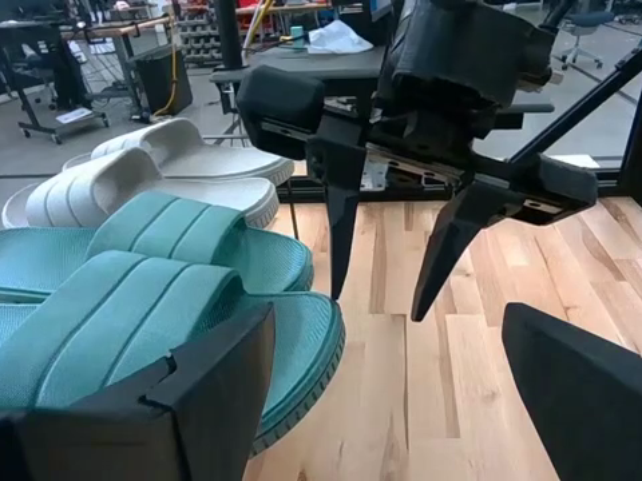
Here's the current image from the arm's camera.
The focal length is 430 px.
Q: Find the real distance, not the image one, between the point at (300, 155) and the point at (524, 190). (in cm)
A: around 12.6 cm
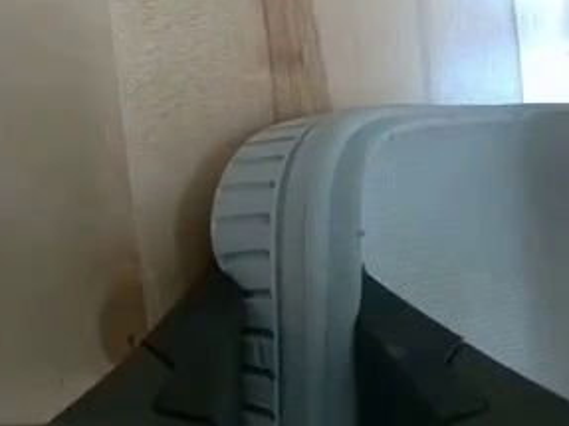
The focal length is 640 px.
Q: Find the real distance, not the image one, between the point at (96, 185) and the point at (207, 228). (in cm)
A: around 2.2 cm
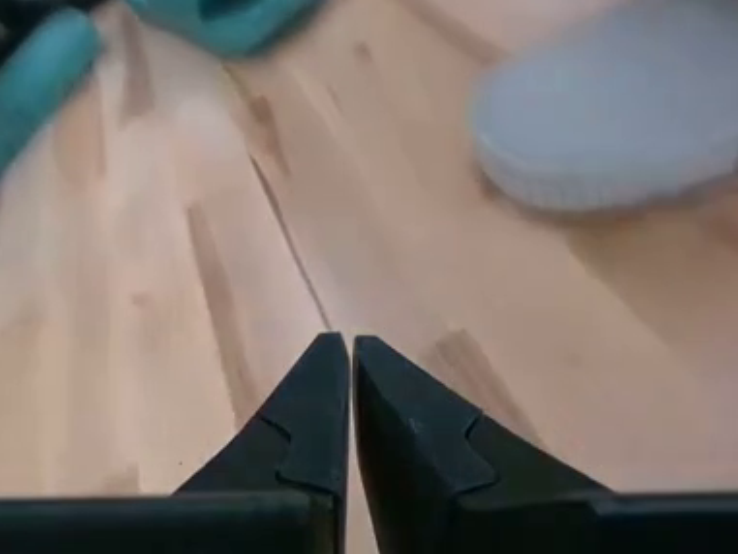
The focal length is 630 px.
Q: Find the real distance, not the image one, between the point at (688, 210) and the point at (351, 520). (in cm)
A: around 14.8 cm
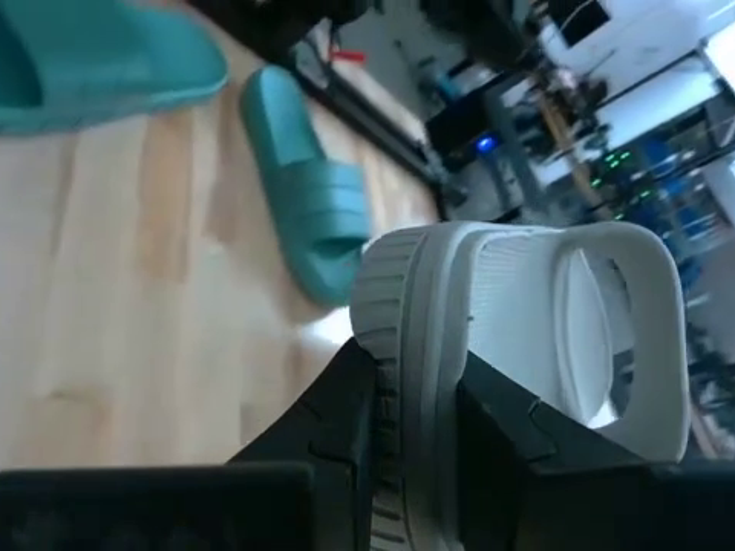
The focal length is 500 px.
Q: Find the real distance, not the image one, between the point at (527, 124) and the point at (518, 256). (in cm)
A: around 420.1 cm
